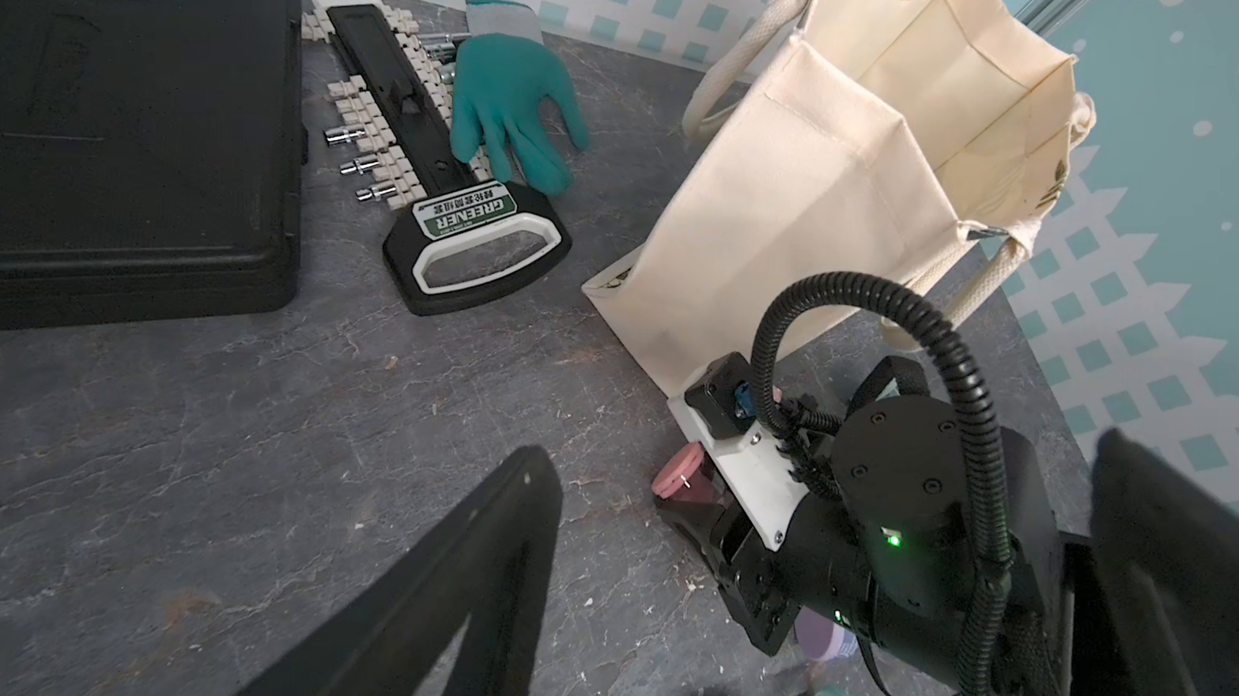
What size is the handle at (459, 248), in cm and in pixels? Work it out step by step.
Physical span ≈ 12.3 cm
Edge pixels: (389, 270), (560, 219)
Span in pixels = sqrt((560 - 389)^2 + (270 - 219)^2) = 178 px
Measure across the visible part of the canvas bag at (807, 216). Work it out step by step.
Physical span ≈ 34.4 cm
Edge pixels: (647, 371), (1013, 19)
Span in pixels = sqrt((1013 - 647)^2 + (371 - 19)^2) = 508 px
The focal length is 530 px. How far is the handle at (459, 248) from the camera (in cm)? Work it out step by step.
Depth = focal length * physical span / span in pixels = 530 * 12.3 / 178 = 36.6 cm
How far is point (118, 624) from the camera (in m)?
0.23
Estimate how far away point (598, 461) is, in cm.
37.5
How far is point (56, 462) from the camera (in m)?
0.25
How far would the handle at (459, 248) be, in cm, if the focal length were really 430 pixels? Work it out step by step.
Depth = focal length * physical span / span in pixels = 430 * 12.3 / 178 = 29.7 cm
